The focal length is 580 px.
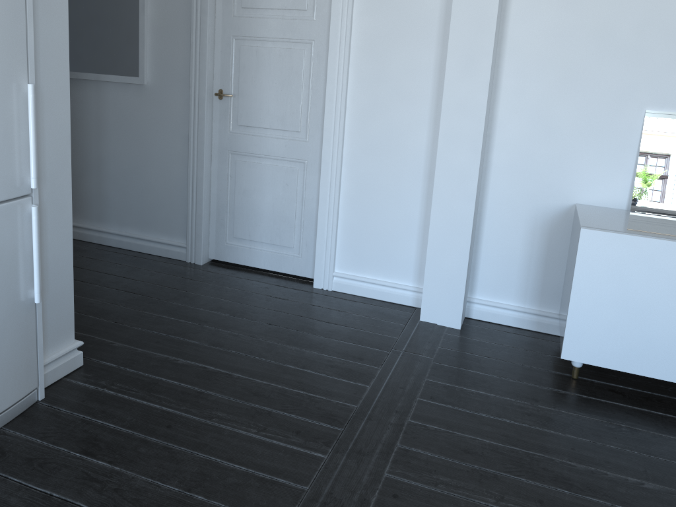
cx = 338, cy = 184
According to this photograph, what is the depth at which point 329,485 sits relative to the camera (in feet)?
6.19

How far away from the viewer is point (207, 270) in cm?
375

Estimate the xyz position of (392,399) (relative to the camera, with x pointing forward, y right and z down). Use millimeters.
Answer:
(2414, 226, 892)

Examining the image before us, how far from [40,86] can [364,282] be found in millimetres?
2081

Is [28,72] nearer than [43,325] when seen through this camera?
Yes

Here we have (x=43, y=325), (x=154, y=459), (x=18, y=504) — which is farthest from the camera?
(x=43, y=325)

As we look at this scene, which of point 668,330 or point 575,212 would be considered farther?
point 575,212

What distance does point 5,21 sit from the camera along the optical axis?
6.15ft

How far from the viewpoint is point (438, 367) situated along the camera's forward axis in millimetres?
2717

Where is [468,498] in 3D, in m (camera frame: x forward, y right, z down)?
(1.88, 0.42, 1.02)

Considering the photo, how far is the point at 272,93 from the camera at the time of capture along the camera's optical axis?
357cm

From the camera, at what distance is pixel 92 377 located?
243 centimetres

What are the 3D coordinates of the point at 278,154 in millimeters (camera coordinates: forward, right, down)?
(3620, -368, -187)

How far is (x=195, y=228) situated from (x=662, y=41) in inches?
113

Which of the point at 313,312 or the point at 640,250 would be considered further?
the point at 313,312

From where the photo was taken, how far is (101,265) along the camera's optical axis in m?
3.71

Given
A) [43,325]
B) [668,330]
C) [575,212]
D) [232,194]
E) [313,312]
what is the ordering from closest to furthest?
[43,325] → [668,330] → [575,212] → [313,312] → [232,194]

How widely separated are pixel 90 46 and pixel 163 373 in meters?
2.39

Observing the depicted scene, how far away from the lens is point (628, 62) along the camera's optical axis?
2.84 meters

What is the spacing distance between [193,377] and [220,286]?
41.4 inches

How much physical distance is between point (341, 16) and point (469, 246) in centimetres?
145

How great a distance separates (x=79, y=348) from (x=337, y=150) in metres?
1.68

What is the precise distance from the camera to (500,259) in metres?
3.21
